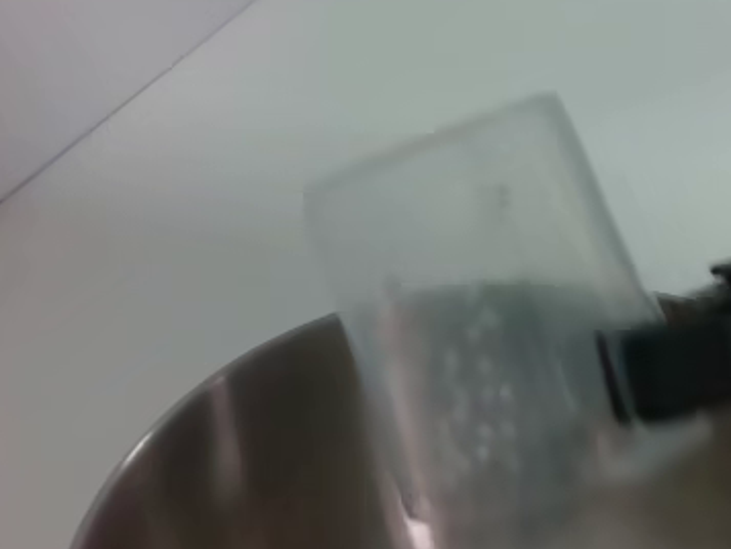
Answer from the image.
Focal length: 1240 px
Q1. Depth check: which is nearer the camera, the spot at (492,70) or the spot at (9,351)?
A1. the spot at (9,351)

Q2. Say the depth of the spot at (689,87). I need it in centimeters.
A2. 66.2 cm

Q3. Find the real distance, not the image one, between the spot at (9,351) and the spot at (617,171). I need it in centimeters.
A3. 28.8 cm

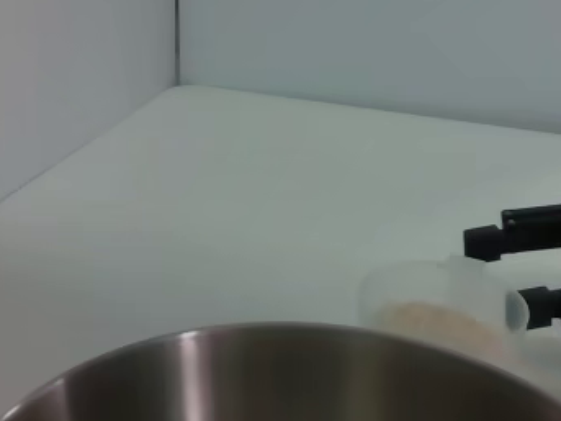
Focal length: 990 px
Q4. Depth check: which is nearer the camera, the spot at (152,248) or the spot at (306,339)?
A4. the spot at (306,339)

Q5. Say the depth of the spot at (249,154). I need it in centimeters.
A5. 77.3 cm

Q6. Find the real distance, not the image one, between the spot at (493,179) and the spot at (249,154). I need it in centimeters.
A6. 18.2 cm

